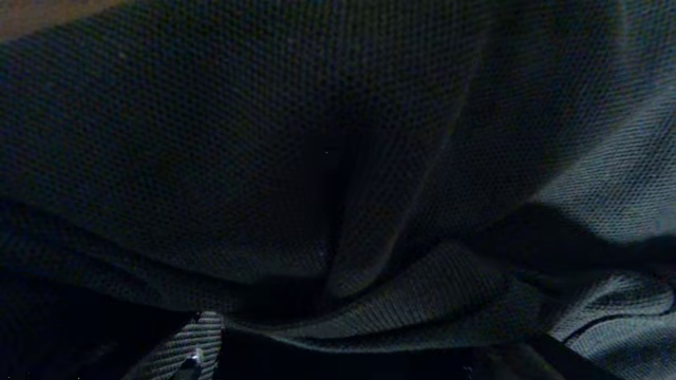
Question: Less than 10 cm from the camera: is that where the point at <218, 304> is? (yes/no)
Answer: Yes.

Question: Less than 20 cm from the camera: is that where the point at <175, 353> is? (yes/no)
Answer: Yes.

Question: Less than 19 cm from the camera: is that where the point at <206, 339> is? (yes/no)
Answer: Yes.

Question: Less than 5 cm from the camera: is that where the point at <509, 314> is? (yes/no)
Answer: No.

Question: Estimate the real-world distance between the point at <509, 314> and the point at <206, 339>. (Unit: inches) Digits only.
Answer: 2.9

